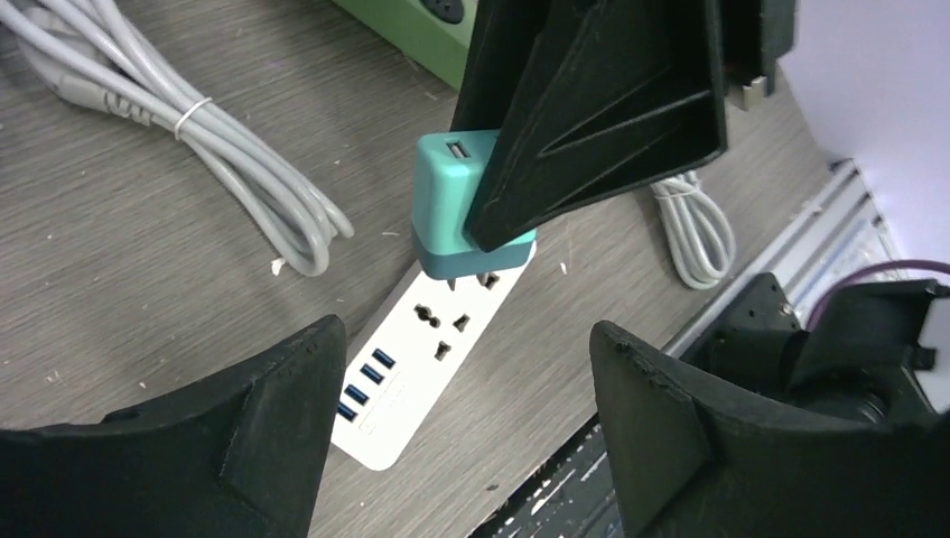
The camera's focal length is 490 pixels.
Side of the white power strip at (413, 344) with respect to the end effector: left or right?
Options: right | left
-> left
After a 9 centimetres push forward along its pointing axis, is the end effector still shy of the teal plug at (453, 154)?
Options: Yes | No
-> No
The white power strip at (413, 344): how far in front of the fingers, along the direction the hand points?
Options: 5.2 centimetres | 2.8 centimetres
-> 5.2 centimetres
